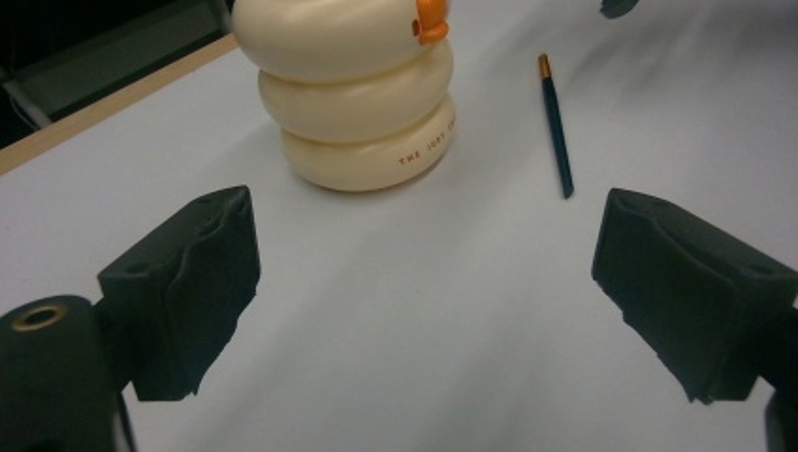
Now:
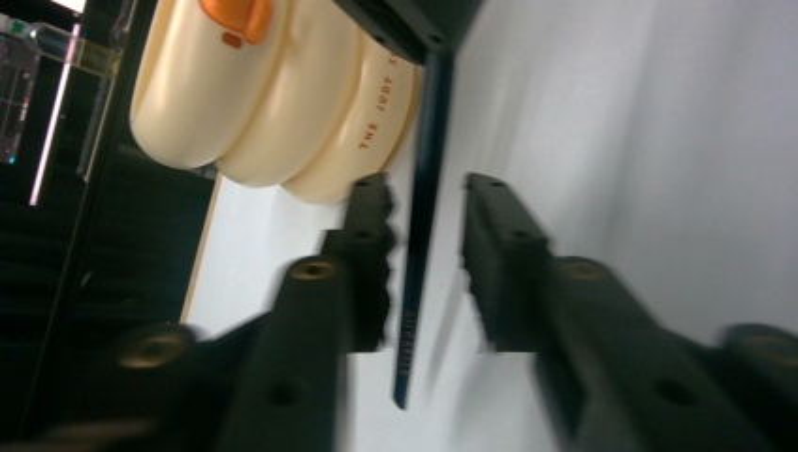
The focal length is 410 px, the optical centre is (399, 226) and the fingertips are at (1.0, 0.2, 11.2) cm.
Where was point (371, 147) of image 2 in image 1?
[404, 166]
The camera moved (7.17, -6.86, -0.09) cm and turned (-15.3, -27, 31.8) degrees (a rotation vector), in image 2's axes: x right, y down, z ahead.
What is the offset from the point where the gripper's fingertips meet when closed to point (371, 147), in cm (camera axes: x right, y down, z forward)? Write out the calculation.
Same point in image 1: (404, 166)
Lens distortion: small
With the camera's turn undone = (404, 166) rotated by (15.3, 27, -31.8) degrees = (537, -14)
Parallax in x = 537 - 371 = 166 px
Pixels from centre = 537 - 399 = 138 px
Depth = (focal length * move right - pixels from centre * move ahead) / parallax = (410 * 7.17 - 138 * (-0.09)) / 166 = (2939.7 - (-12.42)) / 166 = 2952.12 / 166 = 17.8 cm
Right of the camera = (x - centre x) * depth / focal length = (371 - 399) * 17.8 / 410 = -1.2 cm
Down from the camera = (y - centre y) * depth / focal length = (147 - 226) * 17.8 / 410 = -3.4 cm
From the fingertips = (right, down, depth) - fingertips = (-1.2, -3.4, 17.8) - (1.0, 0.2, 11.2) = (-2.2, -3.6, 6.6) cm
Between the fingers? no
